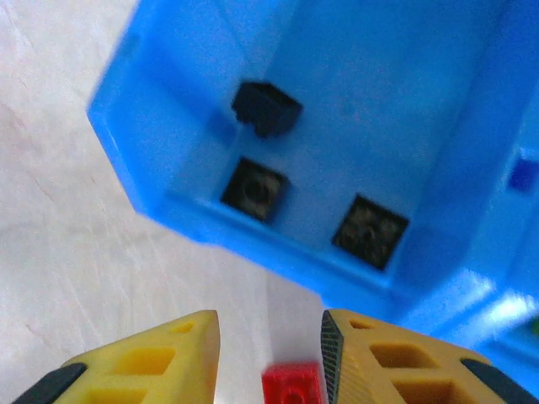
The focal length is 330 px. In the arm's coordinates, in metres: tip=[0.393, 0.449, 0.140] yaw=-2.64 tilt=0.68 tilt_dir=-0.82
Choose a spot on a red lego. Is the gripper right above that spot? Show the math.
Red lego: pixel (293, 385)
Going straight down, the gripper lands at: (309, 295)
Offset right in the picture ≈ -0.008 m
Offset up in the picture ≈ -0.047 m
Picture right, in the arm's axes = (cos(yaw), sin(yaw)) = (cos(-2.64), sin(-2.64)) = (-0.877, -0.481)
Picture up, in the arm's axes = (-sin(yaw), cos(yaw)) = (0.481, -0.877)
Move = offset right · picture right + offset up · picture up = -0.008 · (-0.877, -0.481) + (-0.047) · (0.481, -0.877) = (-0.016, 0.045) m
Goal = tip + move = (0.393, 0.449) + (-0.016, 0.045) = (0.377, 0.494) m
Length of the move = √((-0.016)² + 0.045²) = 0.048 m
Lined up (within 0.02 m)? 0.048 ≥ 0.02, so no
